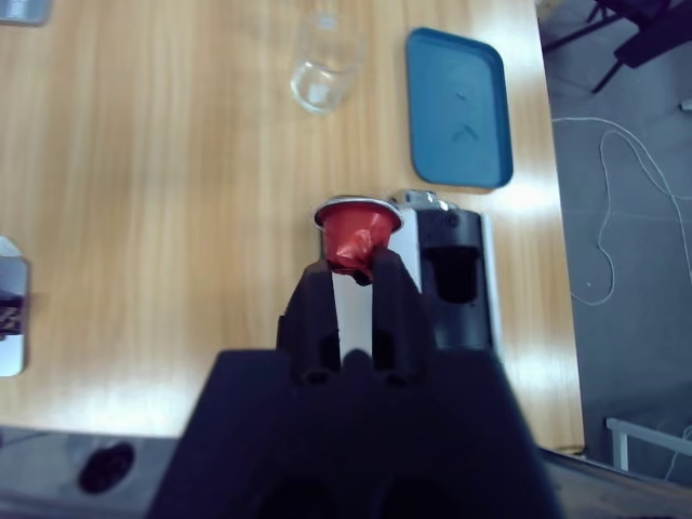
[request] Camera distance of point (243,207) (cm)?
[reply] 37.1 cm
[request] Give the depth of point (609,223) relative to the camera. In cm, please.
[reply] 162.3 cm
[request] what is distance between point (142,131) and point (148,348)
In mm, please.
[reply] 233 mm
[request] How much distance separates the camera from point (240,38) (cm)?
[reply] 39.1 cm
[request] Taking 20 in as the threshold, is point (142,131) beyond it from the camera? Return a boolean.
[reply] false
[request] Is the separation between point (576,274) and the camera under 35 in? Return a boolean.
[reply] false
